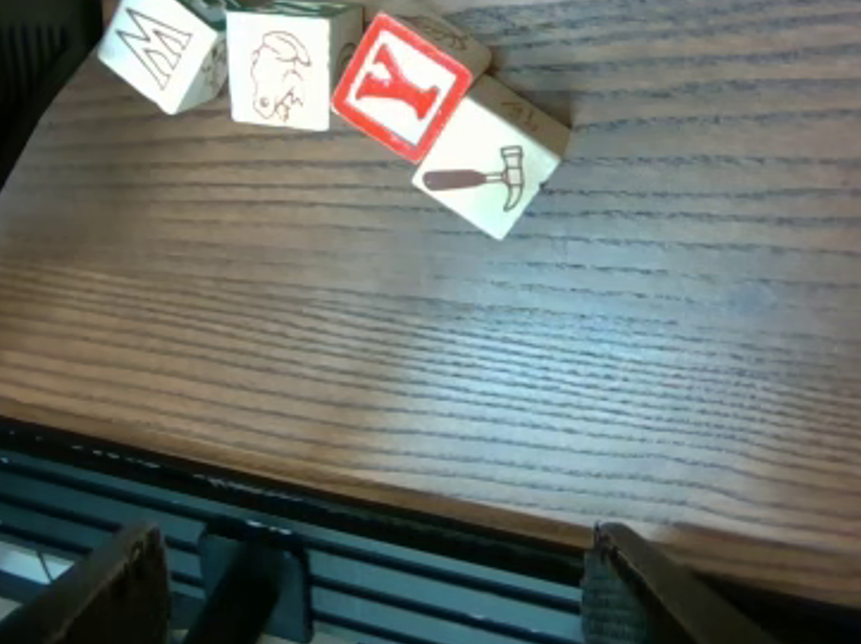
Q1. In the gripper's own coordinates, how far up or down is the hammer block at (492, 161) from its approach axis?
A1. 1.5 cm up.

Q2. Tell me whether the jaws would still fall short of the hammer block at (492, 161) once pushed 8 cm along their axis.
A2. Yes.

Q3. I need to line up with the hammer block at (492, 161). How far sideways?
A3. 3.1 cm right.

